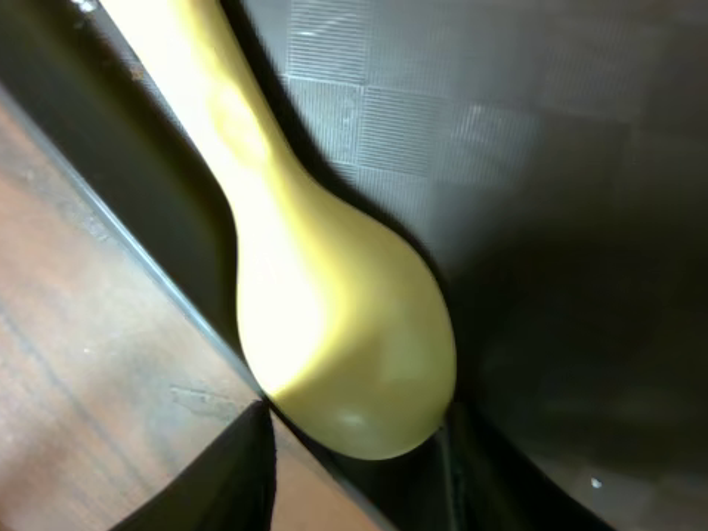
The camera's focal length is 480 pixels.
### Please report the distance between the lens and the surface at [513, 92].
approximately 67 mm

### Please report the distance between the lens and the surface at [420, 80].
approximately 70 mm

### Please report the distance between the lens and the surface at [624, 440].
approximately 87 mm

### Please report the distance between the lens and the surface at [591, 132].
approximately 66 mm

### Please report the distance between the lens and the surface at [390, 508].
approximately 101 mm

